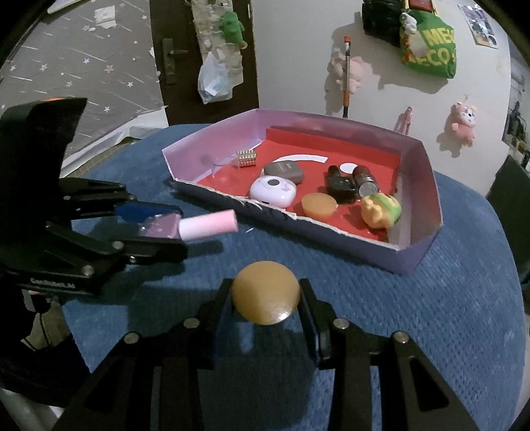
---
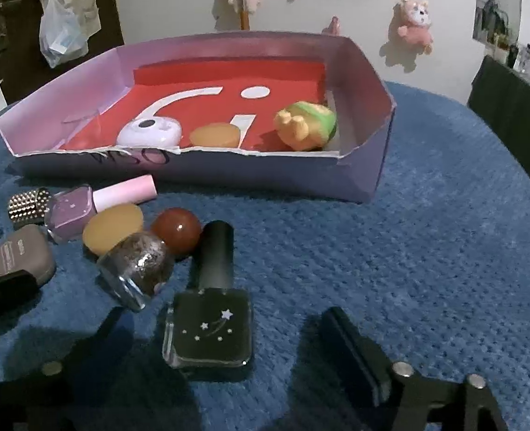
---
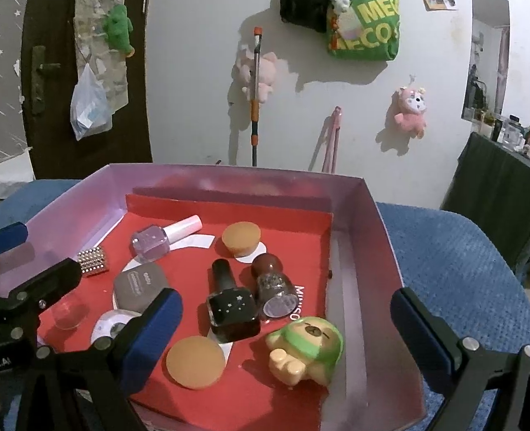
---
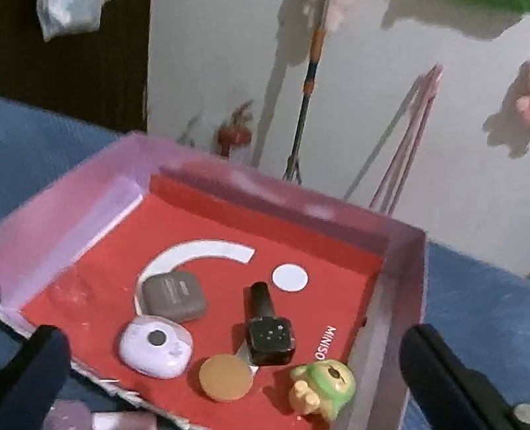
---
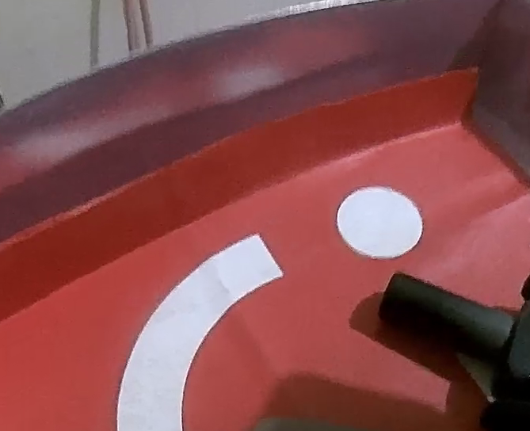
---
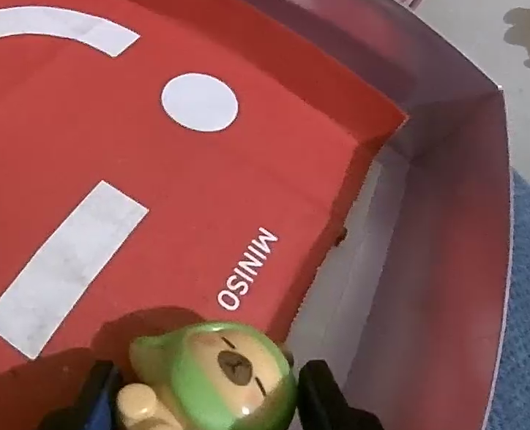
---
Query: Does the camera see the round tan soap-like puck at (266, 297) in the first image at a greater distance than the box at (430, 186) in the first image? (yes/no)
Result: No
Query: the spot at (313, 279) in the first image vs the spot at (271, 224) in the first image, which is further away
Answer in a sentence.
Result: The spot at (271, 224) in the first image is farther.
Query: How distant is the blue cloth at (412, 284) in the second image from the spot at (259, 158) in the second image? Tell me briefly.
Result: About 10.6 cm.
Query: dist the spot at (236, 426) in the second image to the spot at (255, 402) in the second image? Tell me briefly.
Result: Best guess: 1.2 cm.
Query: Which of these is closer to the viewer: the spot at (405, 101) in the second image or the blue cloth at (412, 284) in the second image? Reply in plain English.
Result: Going with the blue cloth at (412, 284) in the second image.
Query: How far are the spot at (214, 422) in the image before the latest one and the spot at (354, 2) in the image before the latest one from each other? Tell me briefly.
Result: Straight line: 15.2 cm.
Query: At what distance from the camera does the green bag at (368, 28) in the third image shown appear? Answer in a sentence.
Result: Its depth is about 75.5 cm.
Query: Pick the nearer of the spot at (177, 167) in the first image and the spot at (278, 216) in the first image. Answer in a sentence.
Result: It looks like the spot at (278, 216) in the first image is nearer.
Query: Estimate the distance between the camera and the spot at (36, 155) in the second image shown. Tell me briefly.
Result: 16.7 cm, roughly.
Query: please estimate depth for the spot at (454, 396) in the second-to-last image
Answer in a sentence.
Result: The camera is 13.5 cm from the spot at (454, 396) in the second-to-last image.
